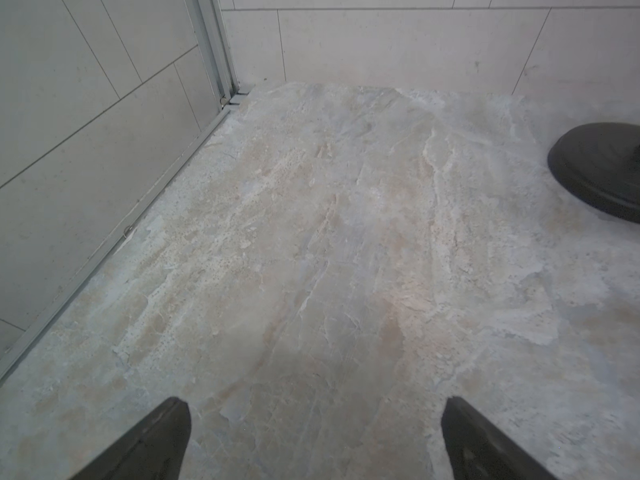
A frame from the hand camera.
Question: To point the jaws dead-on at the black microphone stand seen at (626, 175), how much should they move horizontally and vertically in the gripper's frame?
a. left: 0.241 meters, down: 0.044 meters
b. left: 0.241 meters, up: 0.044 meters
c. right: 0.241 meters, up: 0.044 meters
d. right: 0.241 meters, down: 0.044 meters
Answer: c

